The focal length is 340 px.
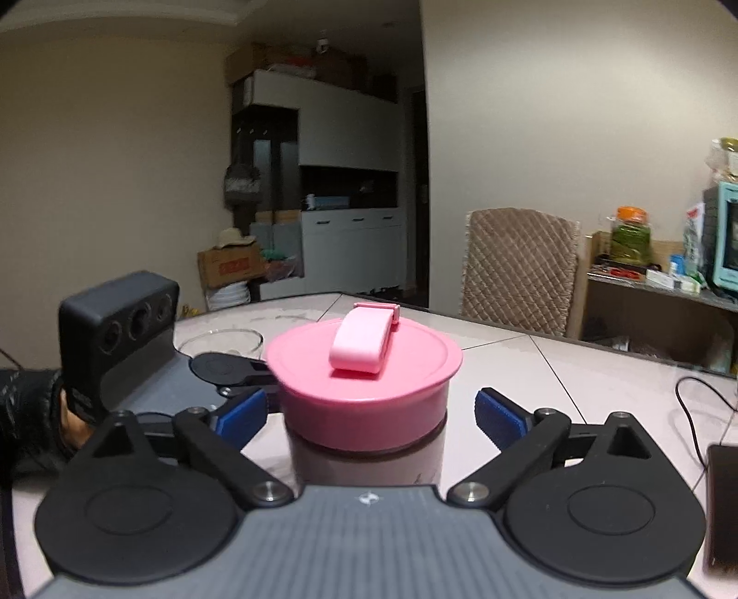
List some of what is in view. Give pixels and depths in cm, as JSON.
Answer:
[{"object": "cap", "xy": [364, 383], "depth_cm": 13.2}]

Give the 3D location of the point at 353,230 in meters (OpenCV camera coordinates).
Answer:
(-0.138, -0.667, 2.786)

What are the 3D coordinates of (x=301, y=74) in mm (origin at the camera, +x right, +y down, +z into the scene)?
(-505, -1746, 2067)

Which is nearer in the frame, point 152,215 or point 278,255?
point 152,215

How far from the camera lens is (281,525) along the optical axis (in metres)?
0.043

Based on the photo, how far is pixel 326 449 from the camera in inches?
5.31

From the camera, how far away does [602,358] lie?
0.422m

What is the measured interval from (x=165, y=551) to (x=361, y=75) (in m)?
3.183

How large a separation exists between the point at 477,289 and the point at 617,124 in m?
0.833

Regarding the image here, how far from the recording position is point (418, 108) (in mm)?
2840

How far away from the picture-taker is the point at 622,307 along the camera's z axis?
901 mm

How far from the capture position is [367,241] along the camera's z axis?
9.601ft

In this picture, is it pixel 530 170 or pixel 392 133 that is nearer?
pixel 530 170

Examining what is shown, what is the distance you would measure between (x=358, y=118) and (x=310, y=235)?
111.6 cm

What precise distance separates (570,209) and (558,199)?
6.0 centimetres

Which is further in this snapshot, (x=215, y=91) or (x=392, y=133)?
(x=392, y=133)

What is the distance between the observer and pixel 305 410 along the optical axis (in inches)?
5.17

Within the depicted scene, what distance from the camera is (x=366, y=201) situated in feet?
10.145
